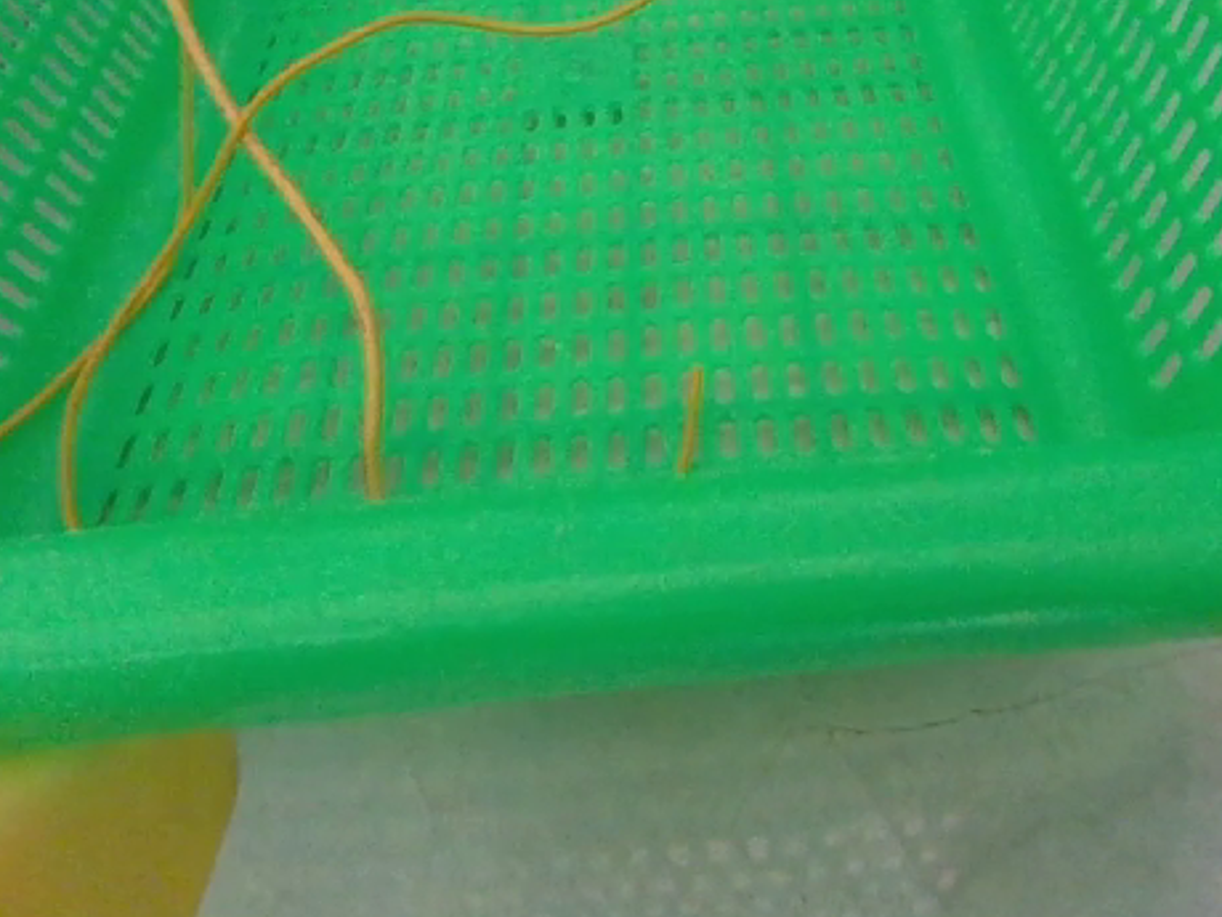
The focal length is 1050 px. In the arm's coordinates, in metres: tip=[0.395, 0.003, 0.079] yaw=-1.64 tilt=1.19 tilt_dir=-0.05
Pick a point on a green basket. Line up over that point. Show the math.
Green basket: at (1103, 211)
Spot straight below the gripper: (750, 727)
Offset right in the image ≈ 0.066 m
Offset up in the image ≈ 0.110 m
Image right, in the arm's axes = (cos(yaw), sin(yaw)) = (cos(-1.64), sin(-1.64)) = (-0.069, -0.998)
Image up, in the arm's axes = (-sin(yaw), cos(yaw)) = (0.998, -0.069)
Move = offset right · image right + offset up · image up = 0.066 · (-0.069, -0.998) + 0.110 · (0.998, -0.069) = (0.105, -0.073) m
Target = tip + move = (0.395, 0.003) + (0.105, -0.073) = (0.500, -0.070) m
Distance to move = √(0.105² + (-0.073)²) = 0.128 m
Lined up already (within 0.02 m)? 0.128 ≥ 0.02, so no
